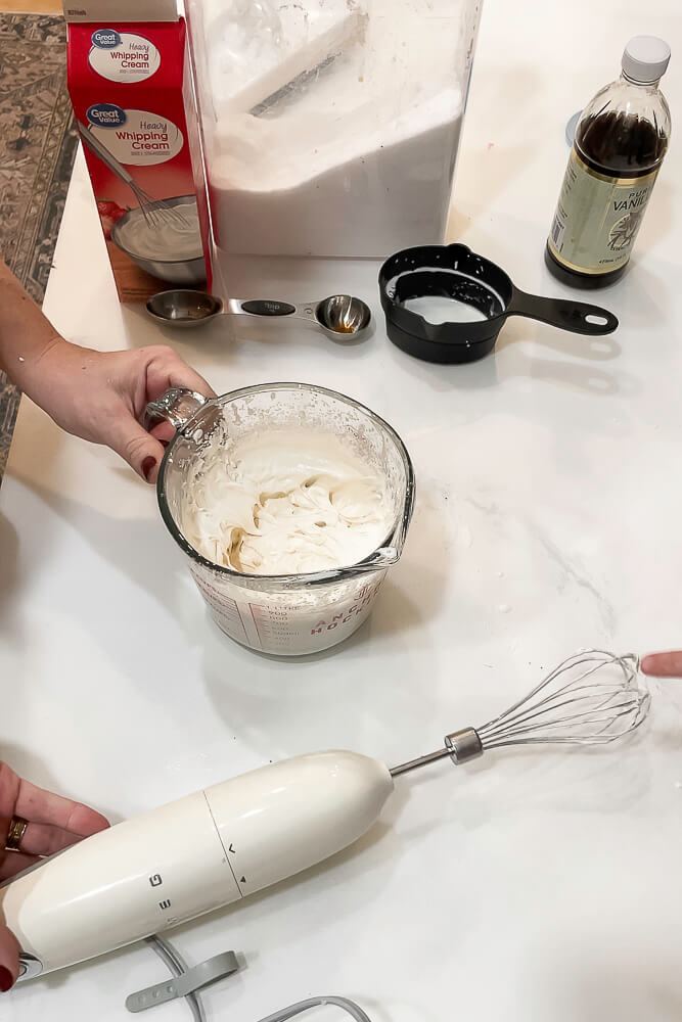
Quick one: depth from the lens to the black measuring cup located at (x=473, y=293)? Depth: 86.9 cm.
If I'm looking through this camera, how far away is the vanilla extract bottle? The vanilla extract bottle sits about 78.9 cm away.
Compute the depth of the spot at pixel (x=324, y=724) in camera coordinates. About 71.1 cm from the camera.
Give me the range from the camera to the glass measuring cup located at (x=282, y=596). Roughly 64.8 cm.
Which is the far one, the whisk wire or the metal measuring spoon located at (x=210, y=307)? It would be the metal measuring spoon.
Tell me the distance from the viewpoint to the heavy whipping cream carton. The camera is 77.1 cm from the heavy whipping cream carton.
